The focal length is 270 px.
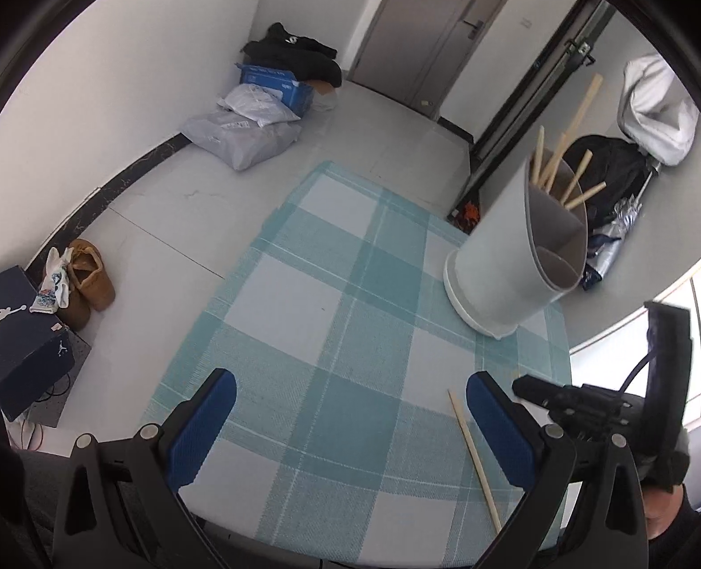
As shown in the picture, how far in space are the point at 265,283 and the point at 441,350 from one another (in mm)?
163

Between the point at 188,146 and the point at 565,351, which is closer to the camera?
the point at 565,351

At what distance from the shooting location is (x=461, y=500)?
0.516 ft

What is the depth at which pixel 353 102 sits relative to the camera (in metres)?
1.605

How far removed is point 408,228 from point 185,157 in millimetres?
951

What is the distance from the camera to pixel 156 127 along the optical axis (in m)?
0.653

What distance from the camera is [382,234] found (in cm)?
28.9

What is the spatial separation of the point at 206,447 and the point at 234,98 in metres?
1.203

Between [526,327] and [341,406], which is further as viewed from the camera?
[526,327]

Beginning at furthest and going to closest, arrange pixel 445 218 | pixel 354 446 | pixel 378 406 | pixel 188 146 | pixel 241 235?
pixel 445 218 > pixel 188 146 > pixel 241 235 > pixel 378 406 > pixel 354 446

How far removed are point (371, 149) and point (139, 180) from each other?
3.451ft

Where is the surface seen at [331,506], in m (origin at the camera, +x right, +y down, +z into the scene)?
(-0.012, 0.142, 0.134)

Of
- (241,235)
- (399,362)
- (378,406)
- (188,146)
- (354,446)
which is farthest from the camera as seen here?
(188,146)

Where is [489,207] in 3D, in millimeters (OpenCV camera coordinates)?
(626, -356, 1099)

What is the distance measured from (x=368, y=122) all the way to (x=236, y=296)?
163.3cm

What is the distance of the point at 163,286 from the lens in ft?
1.870

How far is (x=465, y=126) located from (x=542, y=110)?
1592 millimetres

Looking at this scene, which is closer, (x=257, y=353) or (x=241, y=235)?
(x=257, y=353)

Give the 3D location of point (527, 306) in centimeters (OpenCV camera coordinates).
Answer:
(15.9, 1.8, 21.0)

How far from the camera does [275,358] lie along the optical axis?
7.06 inches

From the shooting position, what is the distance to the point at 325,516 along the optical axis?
0.421 feet

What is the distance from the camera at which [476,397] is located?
95 mm

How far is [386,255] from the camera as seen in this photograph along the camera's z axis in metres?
0.273
